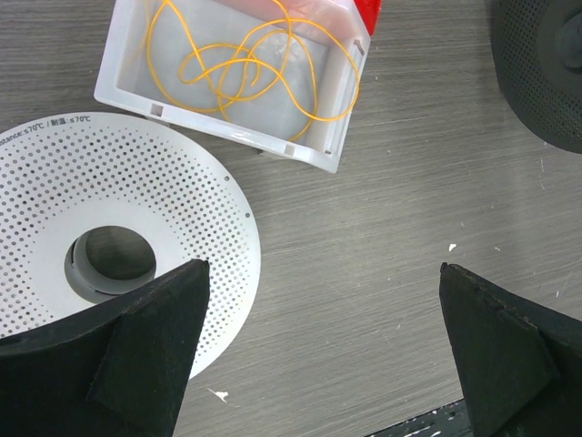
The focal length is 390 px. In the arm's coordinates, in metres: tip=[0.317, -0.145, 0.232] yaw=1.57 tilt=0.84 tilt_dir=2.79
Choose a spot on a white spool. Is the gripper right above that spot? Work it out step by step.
White spool: at (61, 179)
Where the gripper would land: (253, 227)
Offset right in the picture ≈ -0.118 m
Offset up in the picture ≈ 0.034 m
Picture right, in the arm's axes = (cos(yaw), sin(yaw)) = (cos(1.57), sin(1.57)) = (0.001, 1.000)
Picture up, in the arm's axes = (-sin(yaw), cos(yaw)) = (-1.000, 0.001)
Move = offset right * picture right + offset up * picture up = -0.118 * (0.001, 1.000) + 0.034 * (-1.000, 0.001) = (-0.034, -0.118) m
Target = tip + move = (0.317, -0.145) + (-0.034, -0.118) = (0.283, -0.263) m
Length of the move = sqrt((-0.034)^2 + (-0.118)^2) = 0.123 m
Lined up (within 0.02 m)? 0.123 >= 0.02, so no
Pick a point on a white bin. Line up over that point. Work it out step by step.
White bin: at (266, 118)
Where the gripper would land: (253, 227)
Offset right in the picture ≈ 0.025 m
Offset up in the picture ≈ 0.088 m
Picture right, in the arm's axes = (cos(yaw), sin(yaw)) = (cos(1.57), sin(1.57)) = (0.001, 1.000)
Picture up, in the arm's axes = (-sin(yaw), cos(yaw)) = (-1.000, 0.001)
Move = offset right * picture right + offset up * picture up = 0.025 * (0.001, 1.000) + 0.088 * (-1.000, 0.001) = (-0.088, 0.025) m
Target = tip + move = (0.317, -0.145) + (-0.088, 0.025) = (0.229, -0.120) m
Length of the move = sqrt((-0.088)^2 + 0.025^2) = 0.091 m
Lined up before moving (within 0.02 m)? 0.091 >= 0.02, so no
